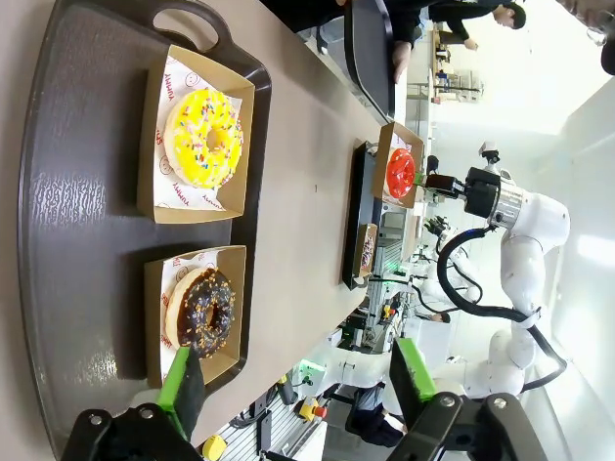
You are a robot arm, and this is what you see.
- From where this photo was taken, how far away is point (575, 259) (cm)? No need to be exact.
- 297 cm.
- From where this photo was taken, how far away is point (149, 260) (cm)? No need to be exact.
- 30 cm.
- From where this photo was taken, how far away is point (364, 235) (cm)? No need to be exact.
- 90 cm.
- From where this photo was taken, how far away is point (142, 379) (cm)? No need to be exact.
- 30 cm.
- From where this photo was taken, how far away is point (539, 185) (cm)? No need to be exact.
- 422 cm.
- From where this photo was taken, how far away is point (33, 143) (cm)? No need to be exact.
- 18 cm.
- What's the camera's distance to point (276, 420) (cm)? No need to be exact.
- 97 cm.
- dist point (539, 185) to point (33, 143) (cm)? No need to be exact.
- 534 cm.
